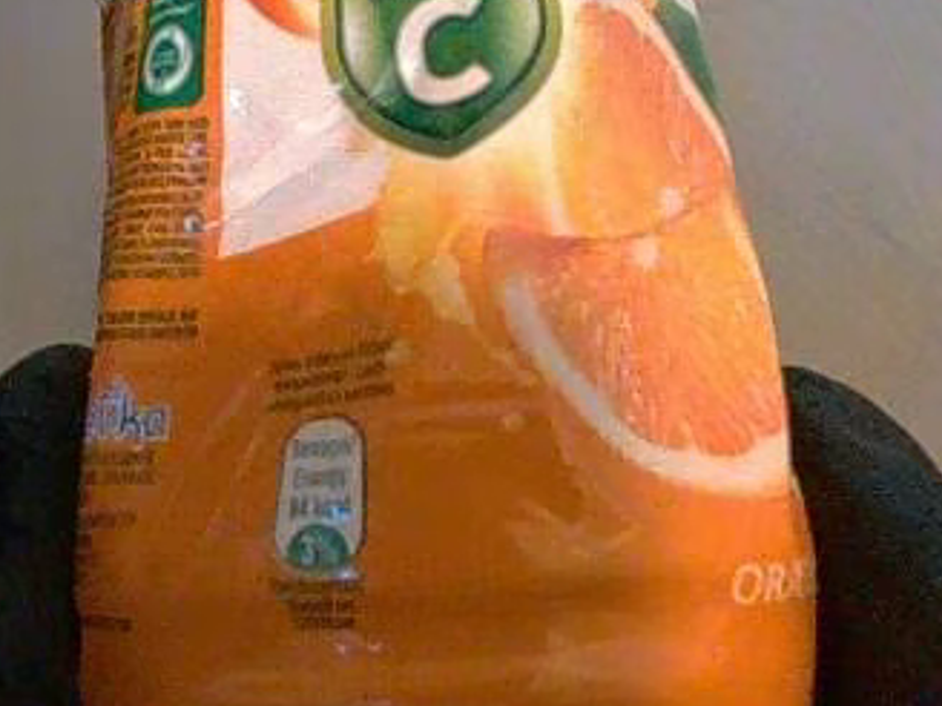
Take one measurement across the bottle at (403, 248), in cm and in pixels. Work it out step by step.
Physical size ~ 4.3 cm
Edges: (105, 250), (751, 246)
Apparent size = sqrt((751 - 105)**2 + (250 - 246)**2) = 646 px
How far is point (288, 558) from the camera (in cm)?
6.9
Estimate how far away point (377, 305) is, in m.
0.070
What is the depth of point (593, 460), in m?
0.068
